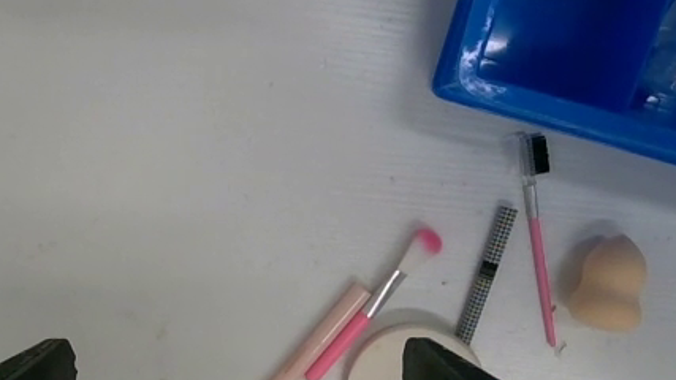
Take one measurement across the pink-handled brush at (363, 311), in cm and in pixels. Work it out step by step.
True size: about 12.1 cm
Endpoints: (305, 374), (436, 234)
Size in pixels = sqrt((436 - 305)^2 + (374 - 234)^2) = 192 px
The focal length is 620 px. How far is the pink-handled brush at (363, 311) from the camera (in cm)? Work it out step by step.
Depth = focal length * true size / size in pixels = 620 * 12.1 / 192 = 39.1 cm
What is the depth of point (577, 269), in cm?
38.1
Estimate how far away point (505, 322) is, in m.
0.392
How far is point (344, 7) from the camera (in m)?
0.358
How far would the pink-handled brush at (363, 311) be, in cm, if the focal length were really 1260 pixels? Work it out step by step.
Depth = focal length * true size / size in pixels = 1260 * 12.1 / 192 = 79.4 cm
